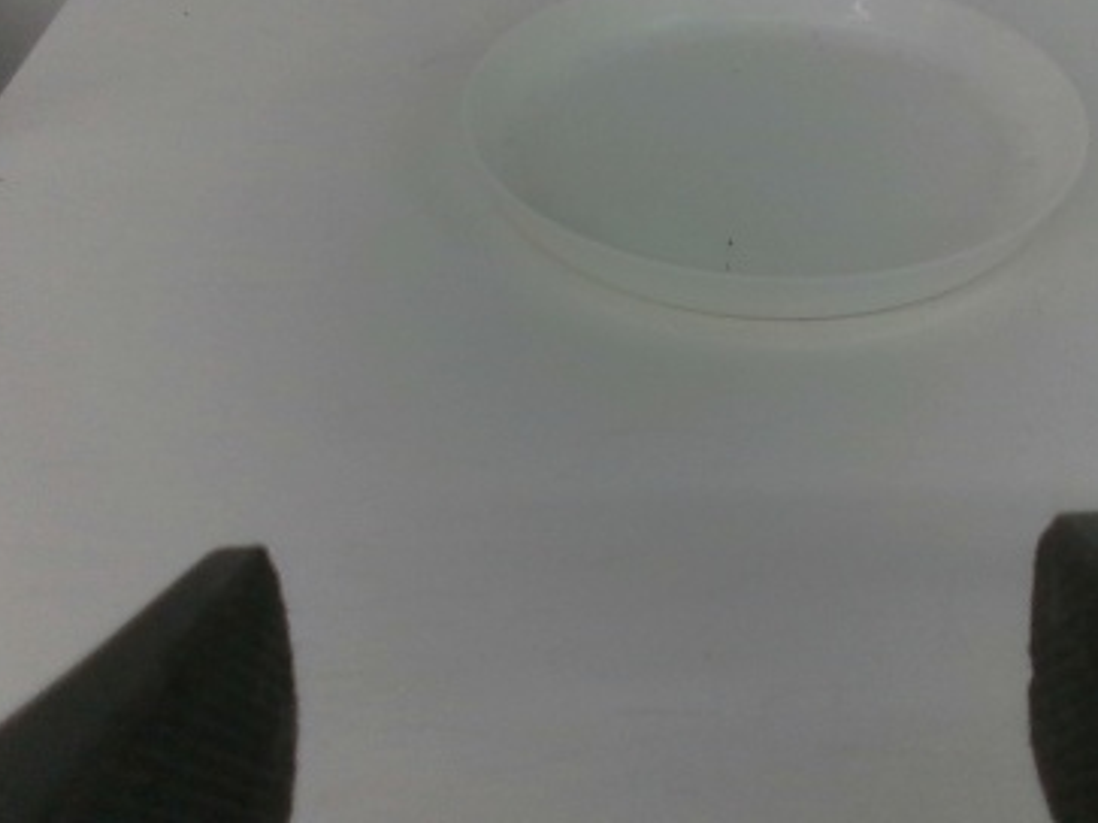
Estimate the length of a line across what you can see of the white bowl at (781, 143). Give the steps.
Real size ~ 17.7 cm
Edge pixels: (473, 143), (1084, 143)
Size in the image = 1084 - 473 = 611 px
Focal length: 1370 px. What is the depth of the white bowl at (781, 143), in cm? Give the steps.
Distance from the camera = focal length * real size / size in the image = 1370 * 17.7 / 611 = 39.7 cm
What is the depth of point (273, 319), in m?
0.356
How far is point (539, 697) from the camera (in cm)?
26.0
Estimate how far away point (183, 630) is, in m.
0.097
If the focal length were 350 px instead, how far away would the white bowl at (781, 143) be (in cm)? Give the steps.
Distance from the camera = focal length * real size / size in the image = 350 * 17.7 / 611 = 10.1 cm
